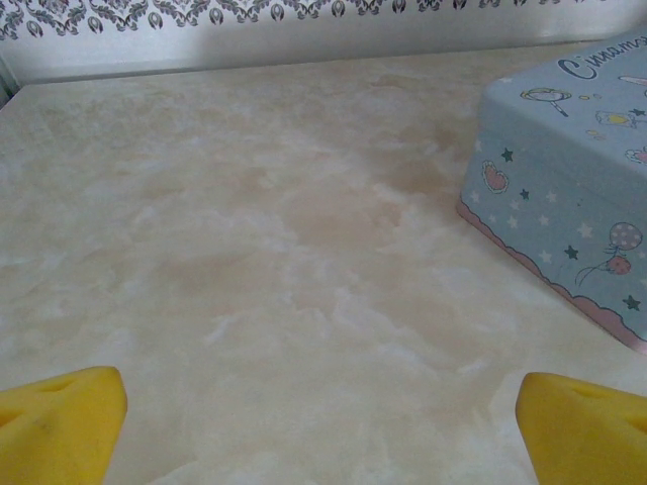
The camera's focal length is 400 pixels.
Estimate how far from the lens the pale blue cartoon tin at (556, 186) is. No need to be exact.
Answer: ~17 cm
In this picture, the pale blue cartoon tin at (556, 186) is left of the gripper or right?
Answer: right
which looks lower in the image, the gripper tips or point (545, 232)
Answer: the gripper tips
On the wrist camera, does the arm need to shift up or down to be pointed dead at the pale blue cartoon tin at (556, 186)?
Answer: up
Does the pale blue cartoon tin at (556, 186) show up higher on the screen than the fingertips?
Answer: yes
